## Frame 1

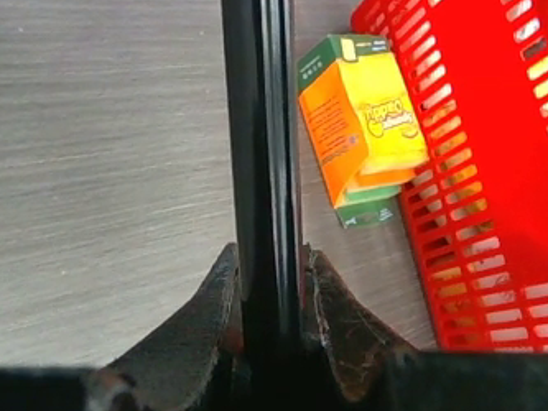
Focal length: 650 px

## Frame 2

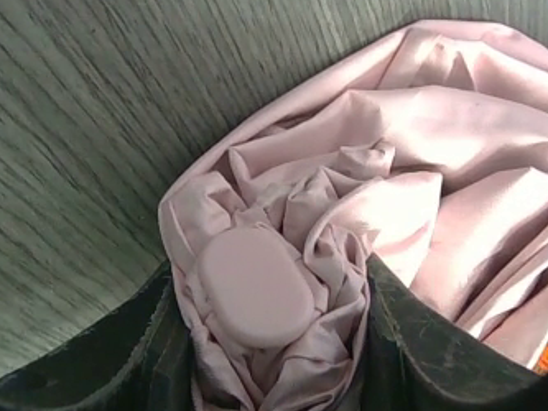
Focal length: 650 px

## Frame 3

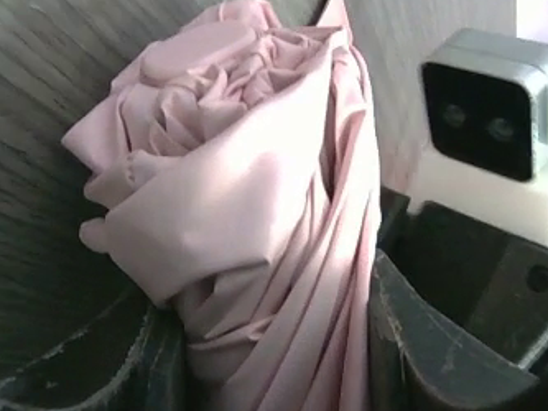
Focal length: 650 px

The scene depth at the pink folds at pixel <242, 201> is 3.9 inches.
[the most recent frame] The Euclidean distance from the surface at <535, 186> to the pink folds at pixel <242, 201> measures 5.5 inches.
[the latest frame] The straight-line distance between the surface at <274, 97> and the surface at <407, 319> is 1.6 inches.
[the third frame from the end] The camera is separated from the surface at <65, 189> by 17.9 inches.
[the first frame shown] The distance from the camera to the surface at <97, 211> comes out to 18.2 inches.
